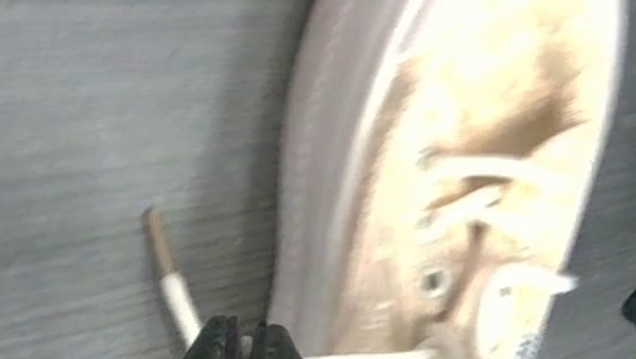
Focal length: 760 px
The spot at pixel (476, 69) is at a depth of 22.4 centimetres.
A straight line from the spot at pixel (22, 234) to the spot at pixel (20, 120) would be 3.0 centimetres long.
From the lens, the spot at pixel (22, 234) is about 19.3 centimetres away.
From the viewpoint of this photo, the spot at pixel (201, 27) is 21.7 centimetres away.
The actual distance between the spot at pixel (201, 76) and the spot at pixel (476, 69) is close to 7.8 centimetres.
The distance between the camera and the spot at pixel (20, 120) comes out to 18.9 centimetres.
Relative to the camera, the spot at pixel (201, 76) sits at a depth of 21.9 centimetres.
